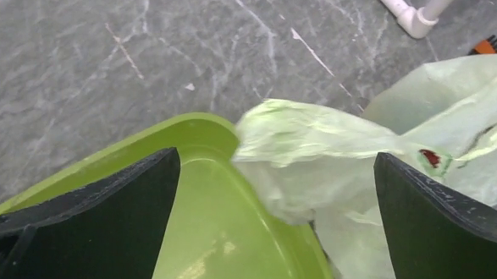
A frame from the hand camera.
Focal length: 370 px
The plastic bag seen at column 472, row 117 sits 284 millimetres from the camera.
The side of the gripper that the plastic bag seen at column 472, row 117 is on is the right.
